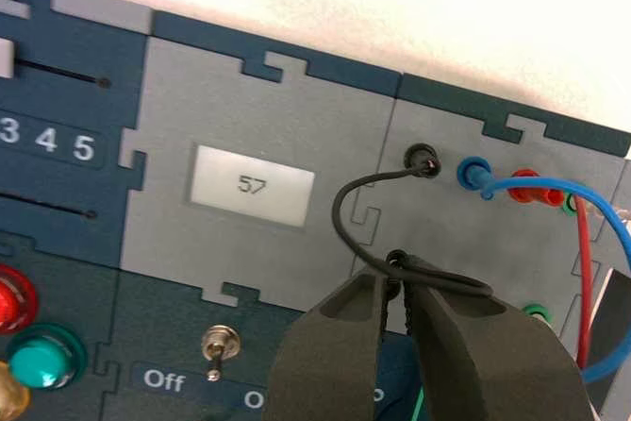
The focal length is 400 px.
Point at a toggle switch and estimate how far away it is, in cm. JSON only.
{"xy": [220, 338], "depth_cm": 17.9}
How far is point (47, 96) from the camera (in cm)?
15.9
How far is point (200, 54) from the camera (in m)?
0.16
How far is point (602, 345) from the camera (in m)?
0.18
